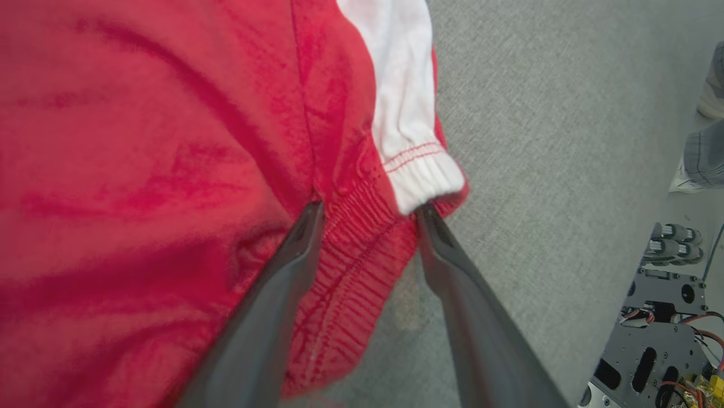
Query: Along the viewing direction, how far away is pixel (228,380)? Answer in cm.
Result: 5.3cm
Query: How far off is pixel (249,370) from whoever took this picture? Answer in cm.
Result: 5.5cm
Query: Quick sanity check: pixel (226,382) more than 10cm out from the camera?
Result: no
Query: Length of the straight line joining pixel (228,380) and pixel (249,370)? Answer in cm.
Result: 0.4cm
